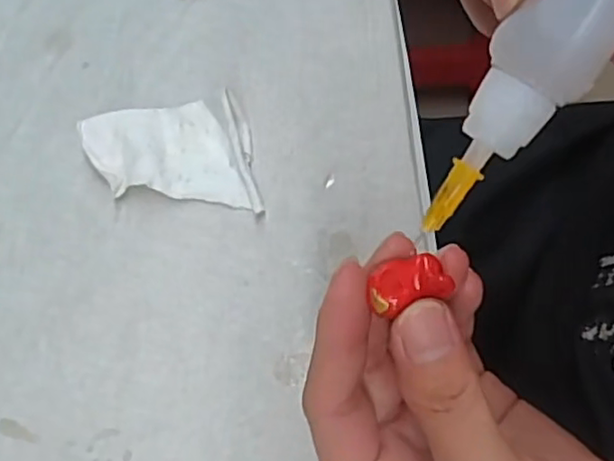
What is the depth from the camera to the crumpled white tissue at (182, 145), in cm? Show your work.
Opposite edges: (84, 152), (253, 152)
True size across the view ≈ 6.9 cm
Apparent size = 253 - 84 = 169 px
Focal length ≈ 640 px
Distance = focal length · true size / apparent size = 640 · 6.9 / 169 = 26.1 cm
